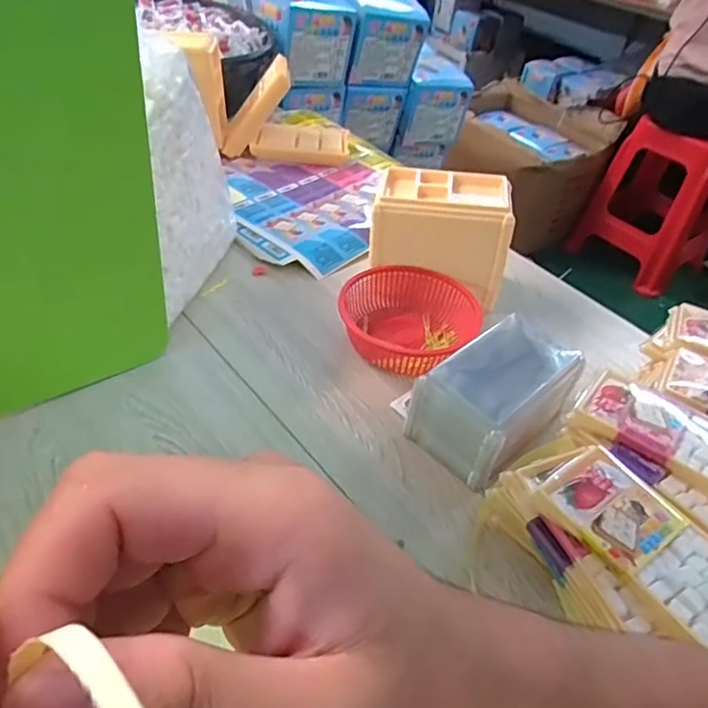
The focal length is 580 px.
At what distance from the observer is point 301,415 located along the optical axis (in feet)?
1.638

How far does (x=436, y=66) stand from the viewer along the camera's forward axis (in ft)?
4.143

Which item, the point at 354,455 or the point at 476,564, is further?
the point at 354,455

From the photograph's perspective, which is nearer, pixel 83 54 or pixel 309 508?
pixel 309 508

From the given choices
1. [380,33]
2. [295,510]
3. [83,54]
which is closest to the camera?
[295,510]

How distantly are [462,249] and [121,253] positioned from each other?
0.327 m

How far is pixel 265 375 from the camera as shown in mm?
528

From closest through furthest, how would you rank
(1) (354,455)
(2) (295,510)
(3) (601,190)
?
1. (2) (295,510)
2. (1) (354,455)
3. (3) (601,190)

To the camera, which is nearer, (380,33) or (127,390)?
(127,390)

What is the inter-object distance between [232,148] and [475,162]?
139.4 cm

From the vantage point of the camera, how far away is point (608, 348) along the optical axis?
609 mm

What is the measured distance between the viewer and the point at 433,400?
454 millimetres

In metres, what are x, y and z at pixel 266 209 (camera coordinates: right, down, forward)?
(-0.111, -0.184, 0.736)

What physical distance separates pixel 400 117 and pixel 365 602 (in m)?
1.276

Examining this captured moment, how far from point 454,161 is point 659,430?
70.59 inches

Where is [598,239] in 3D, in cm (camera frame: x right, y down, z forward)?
(91.9, -43.0, 218.4)

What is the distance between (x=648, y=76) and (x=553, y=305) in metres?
1.962

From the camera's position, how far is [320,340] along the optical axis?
567mm

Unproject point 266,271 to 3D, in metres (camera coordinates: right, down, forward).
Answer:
(-0.098, -0.092, 0.649)

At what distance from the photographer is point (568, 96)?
257.3 centimetres

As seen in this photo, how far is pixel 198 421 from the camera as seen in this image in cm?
48.4

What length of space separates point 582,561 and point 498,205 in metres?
0.348

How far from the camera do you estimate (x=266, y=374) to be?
52.9cm
